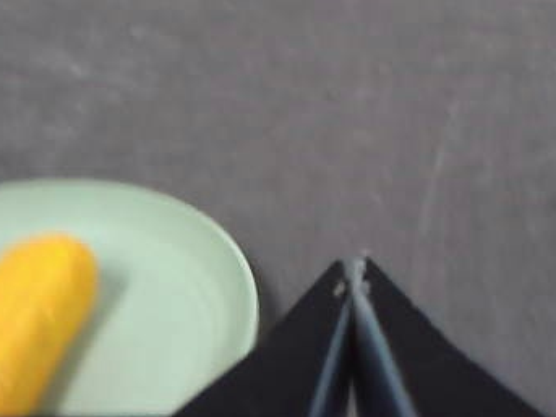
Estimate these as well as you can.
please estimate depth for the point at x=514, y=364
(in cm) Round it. 32 cm, roughly.
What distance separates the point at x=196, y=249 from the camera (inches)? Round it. 14 in.
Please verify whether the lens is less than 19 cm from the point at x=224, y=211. no
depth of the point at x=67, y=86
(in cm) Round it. Approximately 54 cm.
